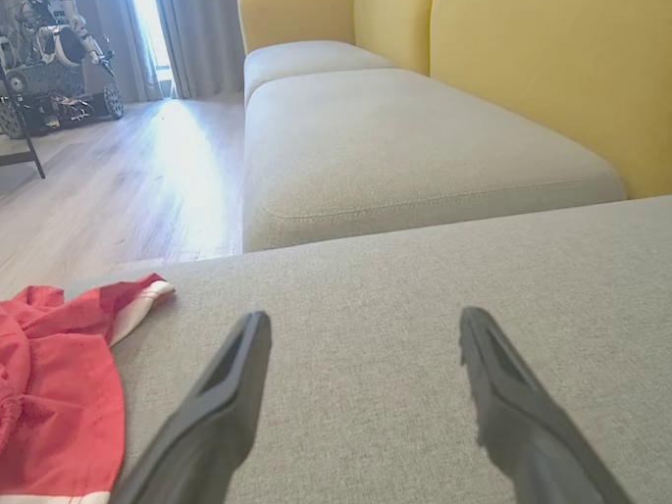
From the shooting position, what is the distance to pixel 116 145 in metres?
2.493

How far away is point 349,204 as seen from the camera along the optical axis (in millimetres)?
642

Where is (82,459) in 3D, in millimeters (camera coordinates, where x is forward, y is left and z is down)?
(244, 130, 107)

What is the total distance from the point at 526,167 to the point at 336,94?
599 mm

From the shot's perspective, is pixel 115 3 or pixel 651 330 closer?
pixel 651 330

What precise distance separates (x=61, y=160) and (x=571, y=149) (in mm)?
2309

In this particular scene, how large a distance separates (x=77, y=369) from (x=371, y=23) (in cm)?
231.6

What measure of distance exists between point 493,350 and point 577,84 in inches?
35.39

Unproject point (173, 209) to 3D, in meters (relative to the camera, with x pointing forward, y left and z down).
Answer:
(1.638, 0.539, -0.140)

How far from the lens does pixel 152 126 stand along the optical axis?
9.224ft

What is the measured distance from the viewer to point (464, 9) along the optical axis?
4.237 feet

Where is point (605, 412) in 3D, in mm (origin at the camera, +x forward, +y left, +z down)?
(237, -142, 84)

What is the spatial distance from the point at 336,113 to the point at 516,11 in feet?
1.478

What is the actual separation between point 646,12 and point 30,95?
3.164m

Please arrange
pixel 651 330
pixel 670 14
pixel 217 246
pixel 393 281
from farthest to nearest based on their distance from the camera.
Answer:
pixel 217 246, pixel 670 14, pixel 393 281, pixel 651 330

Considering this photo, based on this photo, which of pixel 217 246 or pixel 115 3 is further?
pixel 115 3

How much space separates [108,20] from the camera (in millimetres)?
3360

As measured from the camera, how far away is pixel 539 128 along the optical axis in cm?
84.4

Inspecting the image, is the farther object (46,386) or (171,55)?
(171,55)

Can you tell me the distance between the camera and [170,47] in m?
3.491

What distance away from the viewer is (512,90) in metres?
1.072

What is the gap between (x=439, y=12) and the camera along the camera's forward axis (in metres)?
1.486

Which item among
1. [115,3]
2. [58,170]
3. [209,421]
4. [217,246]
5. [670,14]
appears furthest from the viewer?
[115,3]
